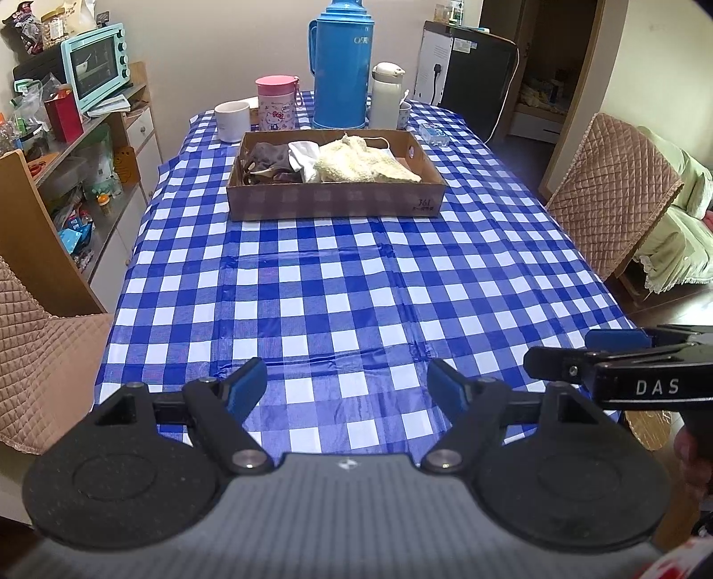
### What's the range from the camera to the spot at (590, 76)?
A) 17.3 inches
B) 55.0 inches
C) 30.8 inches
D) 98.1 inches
B

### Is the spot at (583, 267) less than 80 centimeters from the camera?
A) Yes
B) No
A

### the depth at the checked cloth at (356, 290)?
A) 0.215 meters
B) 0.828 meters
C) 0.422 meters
C

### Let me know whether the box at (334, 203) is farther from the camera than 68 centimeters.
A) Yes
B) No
B

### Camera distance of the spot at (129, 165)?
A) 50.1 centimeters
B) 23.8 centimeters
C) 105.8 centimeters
C

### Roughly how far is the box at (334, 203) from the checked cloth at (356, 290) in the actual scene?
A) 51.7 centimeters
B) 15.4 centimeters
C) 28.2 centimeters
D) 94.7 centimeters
B

